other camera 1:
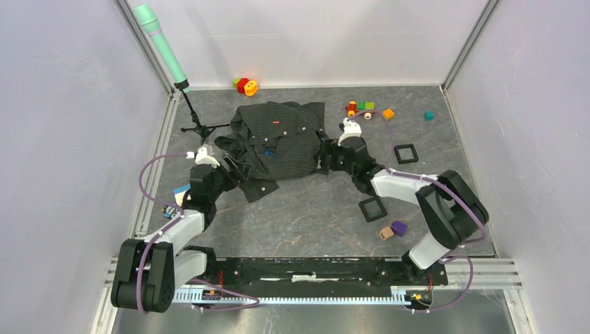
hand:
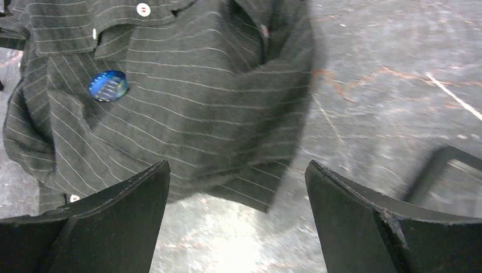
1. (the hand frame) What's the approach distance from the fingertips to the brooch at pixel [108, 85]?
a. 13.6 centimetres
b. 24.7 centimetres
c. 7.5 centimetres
a
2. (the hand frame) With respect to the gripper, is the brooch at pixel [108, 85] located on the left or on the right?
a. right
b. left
b
